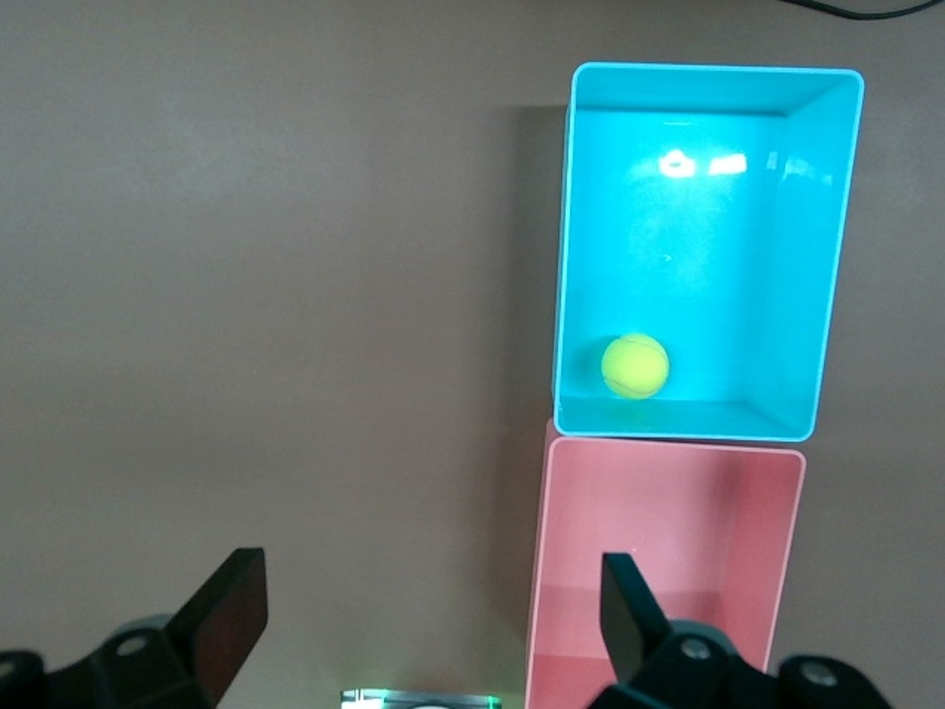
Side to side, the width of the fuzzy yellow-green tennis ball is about 6.4 cm.
